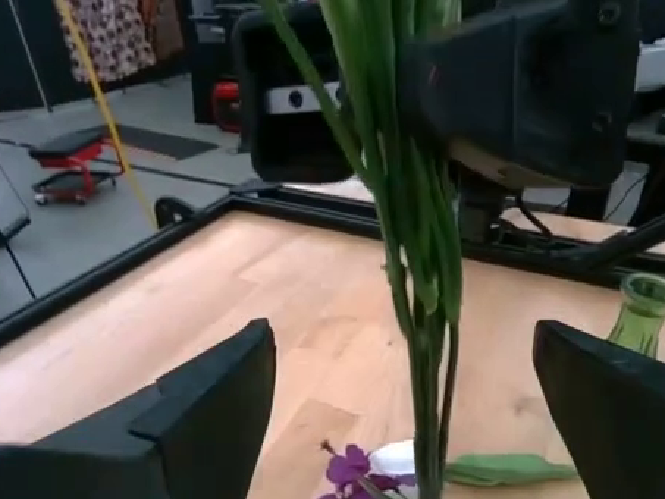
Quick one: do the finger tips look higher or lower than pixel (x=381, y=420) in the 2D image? higher
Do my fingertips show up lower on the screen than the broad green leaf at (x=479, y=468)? no
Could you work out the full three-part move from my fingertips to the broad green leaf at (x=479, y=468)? right 6.7 cm, down 17.6 cm and forward 15.0 cm
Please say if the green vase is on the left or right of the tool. right
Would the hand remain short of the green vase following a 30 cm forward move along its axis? no
